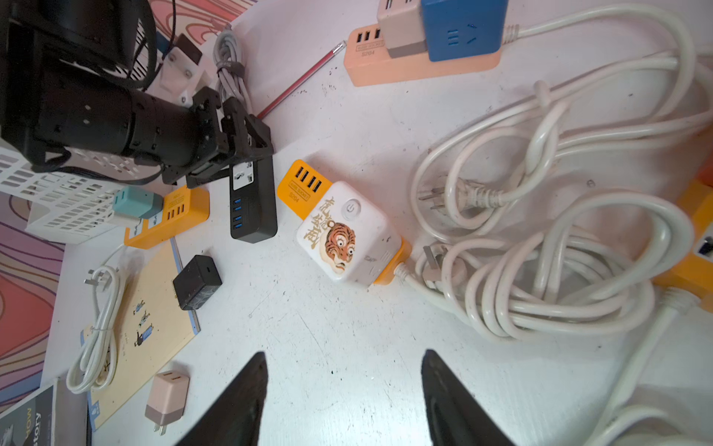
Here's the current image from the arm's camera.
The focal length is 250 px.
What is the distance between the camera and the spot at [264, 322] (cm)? approx. 29.4cm
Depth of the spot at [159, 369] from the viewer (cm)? approx. 34.7cm
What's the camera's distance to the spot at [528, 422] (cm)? approx. 18.2cm
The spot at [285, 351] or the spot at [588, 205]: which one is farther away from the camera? the spot at [285, 351]
